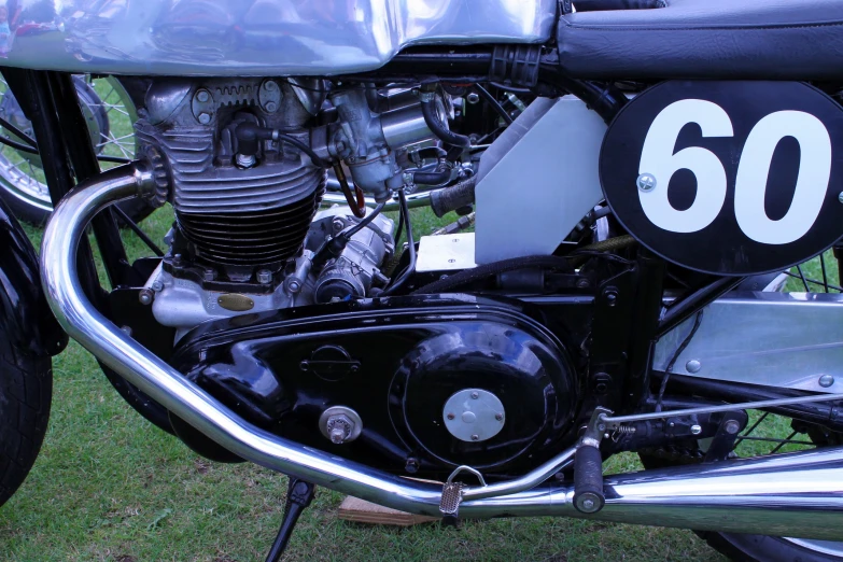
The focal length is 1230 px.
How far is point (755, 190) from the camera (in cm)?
133.4
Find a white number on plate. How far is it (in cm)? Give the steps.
Pixel: (746, 170)
Edges: (641, 164), (828, 179)
Span in the image = sqrt((828 - 641)^2 + (179 - 164)^2) = 188 px
Physical span ≈ 20.3 cm
Distance = focal length * physical span / span in the image = 1230 * 20.3 / 188 = 132.8 cm
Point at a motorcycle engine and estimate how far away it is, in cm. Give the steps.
Pixel: (281, 266)
Edges: (149, 85), (507, 473)
Span in the image = sqrt((507 - 149)^2 + (473 - 85)^2) = 528 px
Physical span ≈ 61.8 cm
Distance = focal length * physical span / span in the image = 1230 * 61.8 / 528 = 144.0 cm
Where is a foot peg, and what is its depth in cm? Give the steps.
Pixel: (590, 466)
Edges: (586, 513), (596, 408)
Span in the image = sqrt((596 - 586)^2 + (513 - 408)^2) = 105 px
Physical span ≈ 11.7 cm
Distance = focal length * physical span / span in the image = 1230 * 11.7 / 105 = 137.1 cm
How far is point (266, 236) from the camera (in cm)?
149.2
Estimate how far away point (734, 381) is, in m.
1.49
